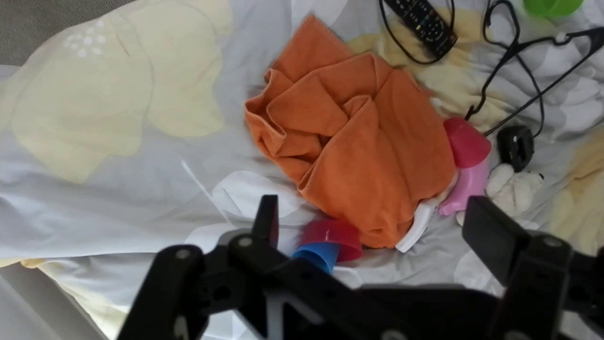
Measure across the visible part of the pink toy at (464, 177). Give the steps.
Real span ≈ 15.6 cm
Opposite edges: (463, 210), (468, 122)
Span in the image = √((468 − 463)² + (210 − 122)²) = 88 px
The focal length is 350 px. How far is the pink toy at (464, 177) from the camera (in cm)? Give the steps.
Depth = focal length × real span ÷ span in the image = 350 × 15.6 ÷ 88 = 62.0 cm
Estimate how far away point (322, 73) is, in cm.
55.9
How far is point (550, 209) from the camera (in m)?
0.688
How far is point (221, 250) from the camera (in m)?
0.118
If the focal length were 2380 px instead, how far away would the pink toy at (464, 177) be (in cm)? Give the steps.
Depth = focal length × real span ÷ span in the image = 2380 × 15.6 ÷ 88 = 421.9 cm
